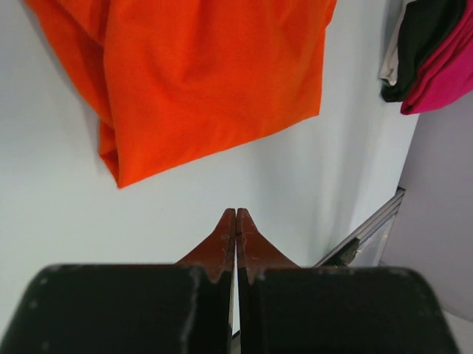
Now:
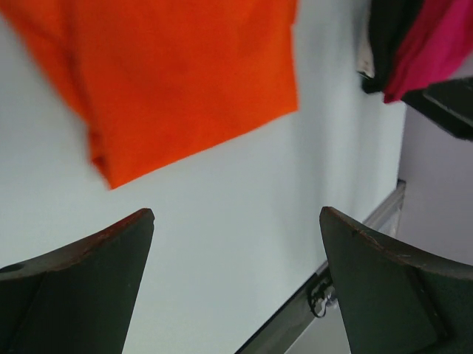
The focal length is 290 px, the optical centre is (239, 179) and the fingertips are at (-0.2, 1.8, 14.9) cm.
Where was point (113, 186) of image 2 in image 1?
[121, 186]
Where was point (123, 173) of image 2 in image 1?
[134, 172]
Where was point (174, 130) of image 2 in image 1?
[192, 129]
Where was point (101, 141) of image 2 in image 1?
[115, 137]
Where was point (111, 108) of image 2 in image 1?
[130, 103]
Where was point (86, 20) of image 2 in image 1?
[121, 11]
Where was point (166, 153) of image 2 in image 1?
[181, 153]
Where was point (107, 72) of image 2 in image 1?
[132, 66]
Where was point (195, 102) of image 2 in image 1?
[220, 101]
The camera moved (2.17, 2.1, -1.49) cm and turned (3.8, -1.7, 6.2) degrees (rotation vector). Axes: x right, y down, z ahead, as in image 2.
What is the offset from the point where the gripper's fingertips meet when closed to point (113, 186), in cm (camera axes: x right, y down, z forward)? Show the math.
In image 1: (121, 186)
Lens distortion: small
With the camera's turn undone = (121, 186) rotated by (-3.8, 1.7, -6.2) degrees = (133, 217)
Parallax in y = 217 - 186 = 31 px
Pixels from centre = 217 - 179 = 38 px
Depth = (focal length * move down - pixels from centre * move ahead) / parallax = (290 * 2.1 - 38 * (-1.49)) / 31 = (609 - (-56.62)) / 31 = 665.62 / 31 = 21.5 cm
Right of the camera = (x - centre x) * depth / focal length = (113 - 239) * 21.5 / 290 = -9.3 cm
Down from the camera = (y - centre y) * depth / focal length = (186 - 179) * 21.5 / 290 = 0.5 cm
From the fingertips = (right, down, depth) - fingertips = (-9.3, 0.5, 21.5) - (-0.2, 1.8, 14.9) = (-9.1, -1.3, 6.6) cm
If I closed now, would that point be between the fingertips? no
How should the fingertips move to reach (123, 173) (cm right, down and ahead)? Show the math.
In image 1: (134, 172)
Lens distortion: small
With the camera's turn undone = (134, 172) rotated by (-3.8, 1.7, -6.2) degrees = (144, 202)
Parallax in y = 202 - 173 = 29 px
Pixels from centre = 202 - 179 = 23 px
Depth = (focal length * move down - pixels from centre * move ahead) / parallax = (290 * 2.1 - 23 * (-1.49)) / 29 = (609 - (-34.27)) / 29 = 643.27 / 29 = 22.2 cm
Right of the camera = (x - centre x) * depth / focal length = (123 - 239) * 22.2 / 290 = -8.9 cm
Down from the camera = (y - centre y) * depth / focal length = (173 - 179) * 22.2 / 290 = -0.5 cm
From the fingertips = (right, down, depth) - fingertips = (-8.9, -0.5, 22.2) - (-0.2, 1.8, 14.9) = (-8.7, -2.3, 7.3) cm
If I closed now, would that point be between the fingertips? no
